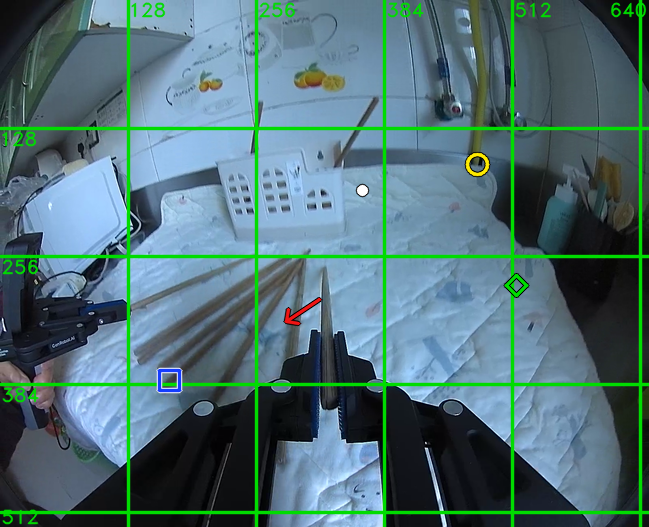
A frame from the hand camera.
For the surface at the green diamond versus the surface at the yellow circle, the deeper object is the surface at the yellow circle.
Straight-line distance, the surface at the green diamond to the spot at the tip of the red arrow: 27 centimeters.
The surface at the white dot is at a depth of 46 centimeters.
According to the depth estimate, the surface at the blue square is 19 centimeters from the camera.
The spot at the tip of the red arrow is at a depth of 25 centimeters.
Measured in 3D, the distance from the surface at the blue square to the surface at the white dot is 44 centimeters.
